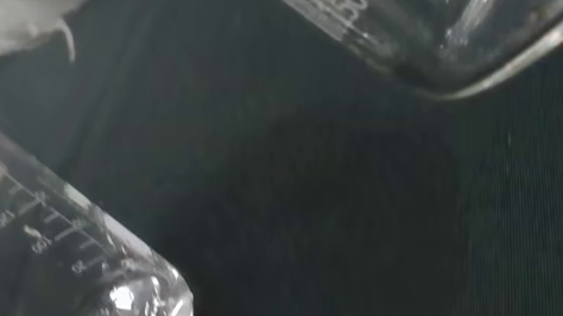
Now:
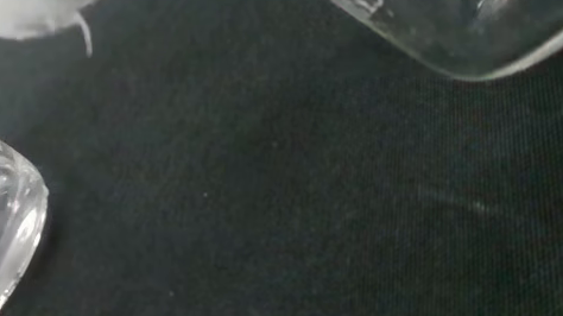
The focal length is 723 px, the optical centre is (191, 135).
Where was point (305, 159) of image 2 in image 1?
[447, 300]
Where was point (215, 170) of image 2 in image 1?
[359, 299]
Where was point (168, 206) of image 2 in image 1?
out of view
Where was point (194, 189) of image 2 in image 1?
[340, 314]
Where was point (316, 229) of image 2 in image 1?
out of view
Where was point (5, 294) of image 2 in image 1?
out of view
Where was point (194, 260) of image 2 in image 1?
out of view
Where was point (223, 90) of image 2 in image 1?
[359, 224]
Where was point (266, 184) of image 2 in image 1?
out of view
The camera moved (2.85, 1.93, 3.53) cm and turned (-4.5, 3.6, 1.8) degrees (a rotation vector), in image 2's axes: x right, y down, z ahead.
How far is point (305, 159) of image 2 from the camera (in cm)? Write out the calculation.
Match in image 1: (447, 300)
Lens distortion: small
With the camera's turn undone = (447, 300) rotated by (4.5, -3.6, -1.8) degrees = (398, 231)
Disparity in x = 398 - 305 = 93 px
Pixels from centre = 398 - 191 = 207 px
Depth = (focal length × move right - pixels from centre × move ahead) / disparity = (723 × 2.85 - 207 × 3.53) / 93 = (2060.55 - 730.71) / 93 = 1329.84 / 93 = 14.3 cm
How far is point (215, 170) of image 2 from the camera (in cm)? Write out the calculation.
Match in image 1: (359, 299)
Lens distortion: small
With the camera's turn undone = (359, 299) rotated by (4.5, -3.6, -1.8) degrees = (314, 234)
Disparity in x = 314 - 215 = 99 px
Pixels from centre = 314 - 191 = 123 px
Depth = (focal length × move right - pixels from centre × move ahead) / disparity = (723 × 2.85 - 123 × 3.53) / 99 = (2060.55 - 434.19) / 99 = 1626.36 / 99 = 16.4 cm
